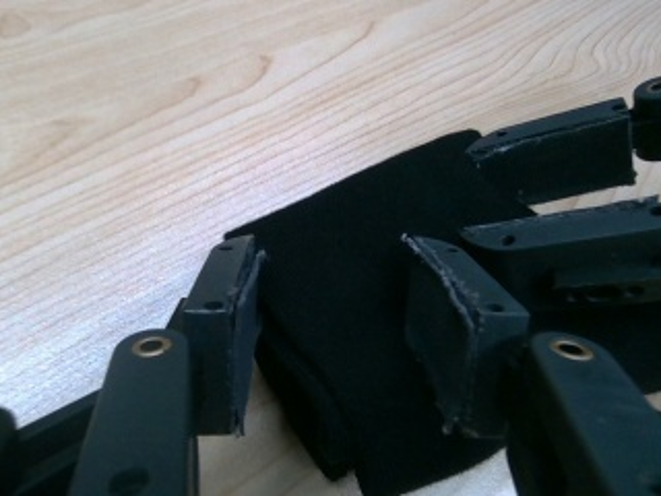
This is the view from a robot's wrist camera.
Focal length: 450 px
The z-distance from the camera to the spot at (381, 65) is 20.2 centimetres.
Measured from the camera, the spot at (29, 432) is 5.6 centimetres away.
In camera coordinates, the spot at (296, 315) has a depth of 9.7 centimetres.
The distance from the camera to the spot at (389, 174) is 11.7 centimetres.
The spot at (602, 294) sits 8.9 centimetres from the camera.
